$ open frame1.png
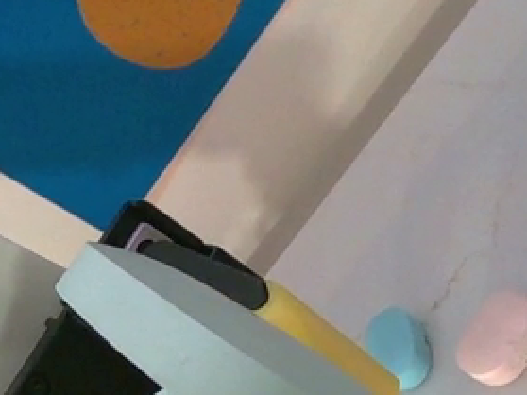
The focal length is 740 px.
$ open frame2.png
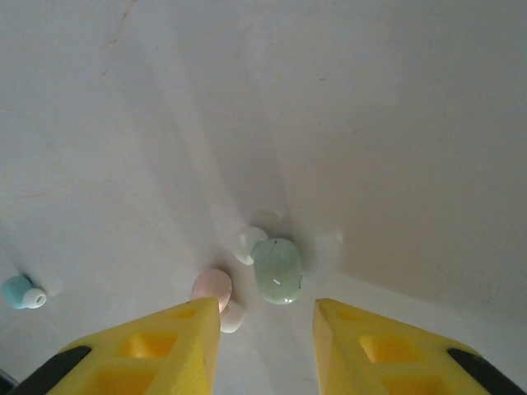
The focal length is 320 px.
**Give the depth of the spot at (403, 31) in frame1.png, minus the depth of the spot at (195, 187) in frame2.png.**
64 centimetres.

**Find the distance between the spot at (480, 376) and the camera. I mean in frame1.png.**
About 47 centimetres.

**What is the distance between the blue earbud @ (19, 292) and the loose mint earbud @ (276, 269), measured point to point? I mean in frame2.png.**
About 19 centimetres.

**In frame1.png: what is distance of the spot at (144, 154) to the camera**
About 70 centimetres.

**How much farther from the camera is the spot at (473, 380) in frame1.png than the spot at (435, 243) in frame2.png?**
41 centimetres.

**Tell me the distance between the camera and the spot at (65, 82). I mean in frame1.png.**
About 65 centimetres.

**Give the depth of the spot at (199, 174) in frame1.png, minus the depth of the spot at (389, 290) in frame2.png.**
63 centimetres.

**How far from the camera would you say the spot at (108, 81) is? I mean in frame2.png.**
About 11 centimetres.

